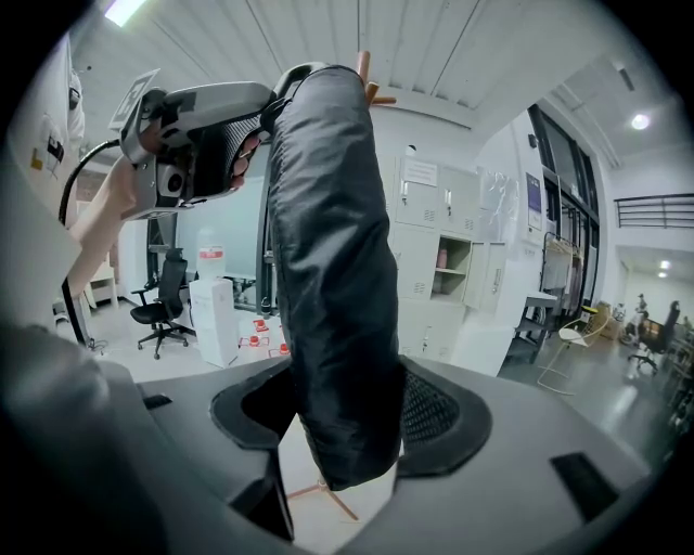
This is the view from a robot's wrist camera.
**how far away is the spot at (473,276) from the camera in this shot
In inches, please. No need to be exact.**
That's 36in.

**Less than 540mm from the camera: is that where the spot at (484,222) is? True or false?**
False

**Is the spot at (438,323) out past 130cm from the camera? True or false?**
False

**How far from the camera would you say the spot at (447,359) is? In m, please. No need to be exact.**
It's about 1.05m away.

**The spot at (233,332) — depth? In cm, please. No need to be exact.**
It's about 142cm away.

